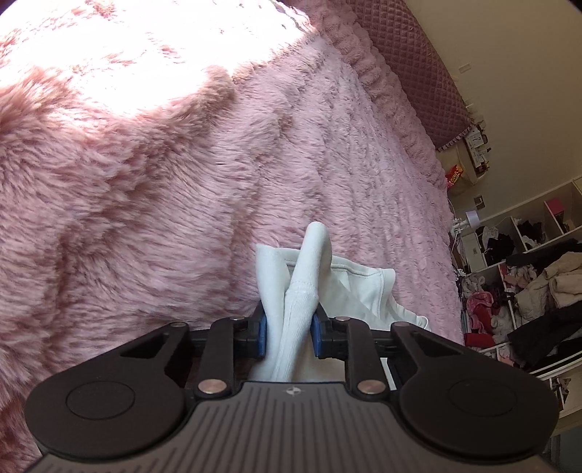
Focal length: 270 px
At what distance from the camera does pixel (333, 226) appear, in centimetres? 26.7 cm
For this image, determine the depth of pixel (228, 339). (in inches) 3.2 in
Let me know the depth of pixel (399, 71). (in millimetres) 1281 mm
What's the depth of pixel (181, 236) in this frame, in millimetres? 127 mm
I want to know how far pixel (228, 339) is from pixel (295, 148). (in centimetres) 22.7 cm
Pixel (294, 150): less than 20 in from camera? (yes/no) yes
